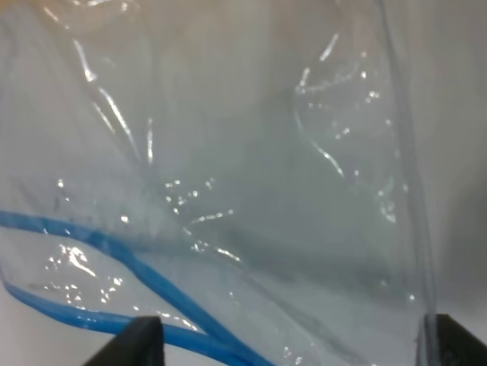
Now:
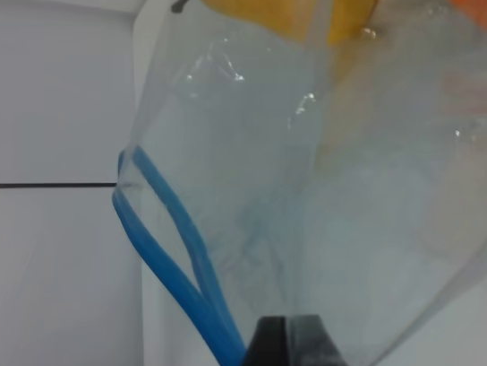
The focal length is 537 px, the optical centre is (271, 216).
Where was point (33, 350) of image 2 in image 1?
out of view
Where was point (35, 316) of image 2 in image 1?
out of view
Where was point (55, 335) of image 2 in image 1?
out of view
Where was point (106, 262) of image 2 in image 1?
out of view
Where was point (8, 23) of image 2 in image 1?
out of view
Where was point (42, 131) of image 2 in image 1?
out of view
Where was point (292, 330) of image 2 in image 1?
on the gripper
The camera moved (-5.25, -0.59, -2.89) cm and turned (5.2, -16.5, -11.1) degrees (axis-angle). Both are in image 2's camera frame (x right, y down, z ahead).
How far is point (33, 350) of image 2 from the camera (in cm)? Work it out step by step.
In image 1: out of view, so can't triangulate
Estimated depth ≈ 73.9 cm
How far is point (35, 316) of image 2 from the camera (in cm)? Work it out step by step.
In image 1: out of view, so can't triangulate
Estimated depth ≈ 73.9 cm
